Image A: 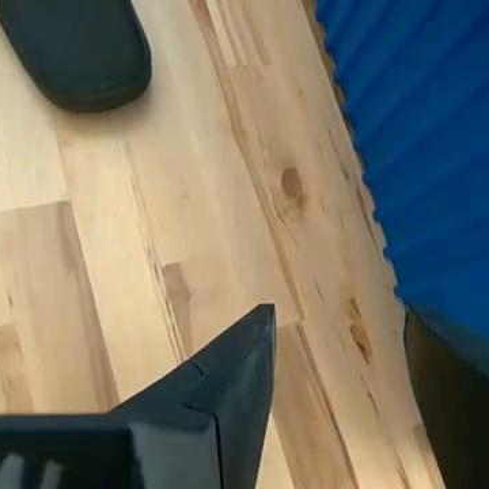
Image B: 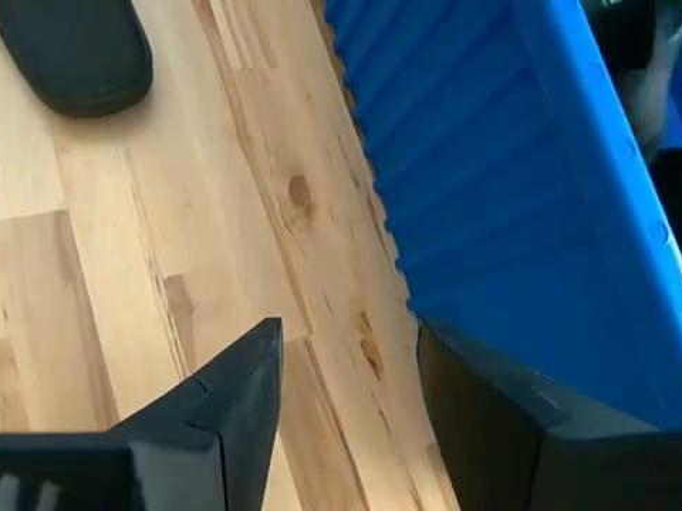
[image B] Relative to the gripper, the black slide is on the left.
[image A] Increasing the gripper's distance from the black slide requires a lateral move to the right.
